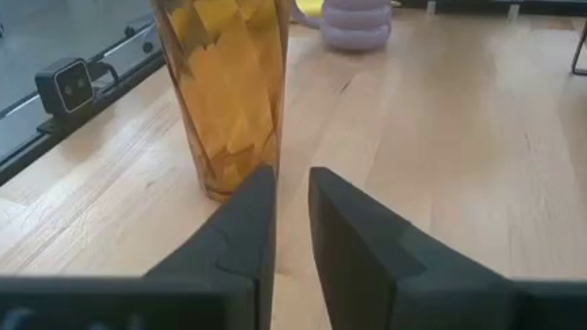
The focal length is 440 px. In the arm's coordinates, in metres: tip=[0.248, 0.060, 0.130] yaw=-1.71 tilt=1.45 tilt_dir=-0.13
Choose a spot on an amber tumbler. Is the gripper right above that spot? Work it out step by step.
Amber tumbler: at (220, 0)
Going straight down, the gripper lands: below the picture
Gap right in the picture: about -0.022 m
Gap up in the picture: about 0.154 m
Picture right, in the arm's axes = (cos(yaw), sin(yaw)) = (cos(-1.71), sin(-1.71)) = (-0.139, -0.990)
Picture up, in the arm's axes = (-sin(yaw), cos(yaw)) = (0.990, -0.139)
Move = gap right * picture right + gap up * picture up = -0.022 * (-0.139, -0.990) + 0.154 * (0.990, -0.139) = (0.156, 0.000) m
Target = tip + move = (0.248, 0.060) + (0.156, 0.000) = (0.404, 0.060) m
Distance to move = sqrt(0.156^2 + 0.000^2) = 0.156 m
Lined up (within 0.02 m)? 0.156 >= 0.02, so no
